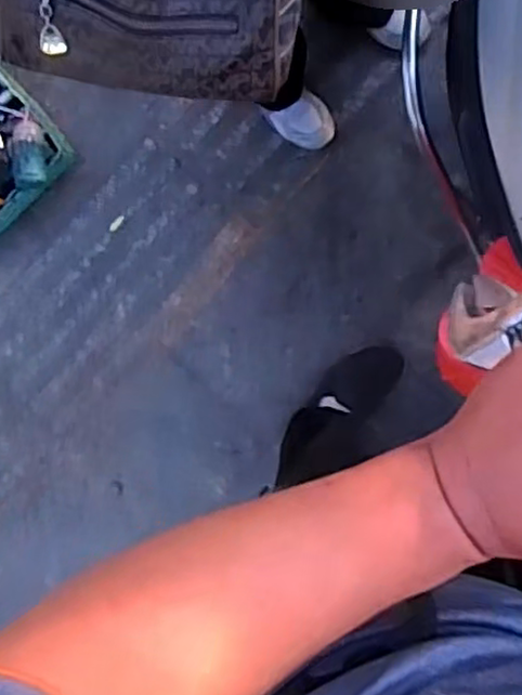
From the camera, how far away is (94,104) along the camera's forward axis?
4.619 feet

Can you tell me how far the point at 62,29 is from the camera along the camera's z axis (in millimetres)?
499

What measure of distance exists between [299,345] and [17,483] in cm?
65.0

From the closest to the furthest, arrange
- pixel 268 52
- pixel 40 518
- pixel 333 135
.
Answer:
1. pixel 268 52
2. pixel 333 135
3. pixel 40 518

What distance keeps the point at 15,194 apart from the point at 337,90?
0.645 metres

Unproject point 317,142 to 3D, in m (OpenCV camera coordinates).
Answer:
(0.107, -0.392, 1.343)

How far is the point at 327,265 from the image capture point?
140.7cm

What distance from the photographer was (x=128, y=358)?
4.815 ft

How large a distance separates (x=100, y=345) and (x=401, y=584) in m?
1.172

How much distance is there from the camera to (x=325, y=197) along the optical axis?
1.386 m

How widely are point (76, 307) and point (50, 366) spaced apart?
0.132 m

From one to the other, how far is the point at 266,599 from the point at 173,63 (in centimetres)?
35.6

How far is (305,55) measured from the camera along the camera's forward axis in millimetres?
1281

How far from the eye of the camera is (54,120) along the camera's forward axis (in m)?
1.415

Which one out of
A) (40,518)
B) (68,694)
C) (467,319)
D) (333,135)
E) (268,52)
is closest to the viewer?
(68,694)

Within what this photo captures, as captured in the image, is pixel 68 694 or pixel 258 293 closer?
pixel 68 694

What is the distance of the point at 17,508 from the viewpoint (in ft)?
5.032

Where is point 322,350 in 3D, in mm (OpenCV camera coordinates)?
(118, -2, 1427)

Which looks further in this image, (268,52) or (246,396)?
(246,396)

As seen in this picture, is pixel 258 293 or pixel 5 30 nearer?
pixel 5 30

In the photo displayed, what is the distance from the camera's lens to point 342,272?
1.409 metres

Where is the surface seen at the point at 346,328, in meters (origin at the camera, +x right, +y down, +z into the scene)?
(0.164, -0.043, 1.420)

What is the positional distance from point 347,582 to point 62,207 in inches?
48.63
